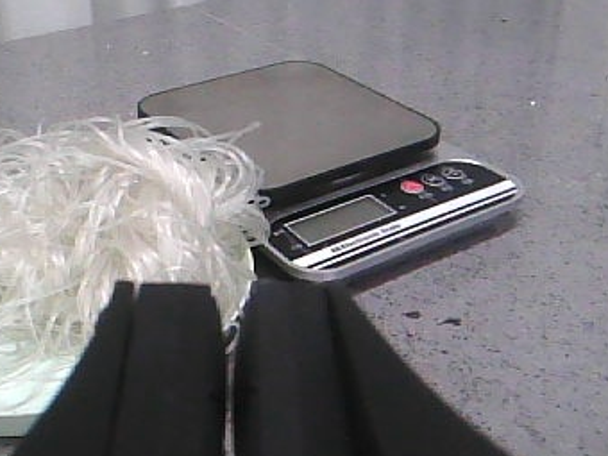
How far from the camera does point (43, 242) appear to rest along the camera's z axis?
357 millimetres

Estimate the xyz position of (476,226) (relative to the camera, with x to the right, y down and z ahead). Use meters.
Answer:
(0.087, -0.001, 0.455)

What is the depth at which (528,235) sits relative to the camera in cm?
46.6

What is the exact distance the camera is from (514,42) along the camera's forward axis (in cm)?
72.6

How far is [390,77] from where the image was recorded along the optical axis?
25.91 inches

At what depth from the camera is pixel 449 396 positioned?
36.1cm

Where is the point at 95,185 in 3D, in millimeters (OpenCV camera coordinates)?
(-88, -18, 366)

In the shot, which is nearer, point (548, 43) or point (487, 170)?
point (487, 170)

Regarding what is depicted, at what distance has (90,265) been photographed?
35.0 centimetres

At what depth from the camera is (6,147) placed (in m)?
0.39

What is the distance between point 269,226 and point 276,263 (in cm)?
2.1

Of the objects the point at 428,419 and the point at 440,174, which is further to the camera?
the point at 440,174

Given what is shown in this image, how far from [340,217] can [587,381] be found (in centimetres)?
13.2

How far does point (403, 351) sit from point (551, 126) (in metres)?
0.26

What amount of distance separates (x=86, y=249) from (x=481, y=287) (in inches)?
7.38

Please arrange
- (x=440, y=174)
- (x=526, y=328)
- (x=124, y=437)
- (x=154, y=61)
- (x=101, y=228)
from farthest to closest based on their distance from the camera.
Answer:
(x=154, y=61), (x=440, y=174), (x=526, y=328), (x=101, y=228), (x=124, y=437)

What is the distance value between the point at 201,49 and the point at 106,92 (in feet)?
0.38

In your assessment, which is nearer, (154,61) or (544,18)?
(154,61)

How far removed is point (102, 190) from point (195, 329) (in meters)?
0.27

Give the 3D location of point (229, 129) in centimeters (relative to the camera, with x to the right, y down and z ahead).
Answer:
(-4.1, -5.5, 48.7)

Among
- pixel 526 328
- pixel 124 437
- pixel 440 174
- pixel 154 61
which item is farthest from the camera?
pixel 154 61

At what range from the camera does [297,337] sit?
0.11 m

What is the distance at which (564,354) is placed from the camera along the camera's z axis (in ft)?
1.27
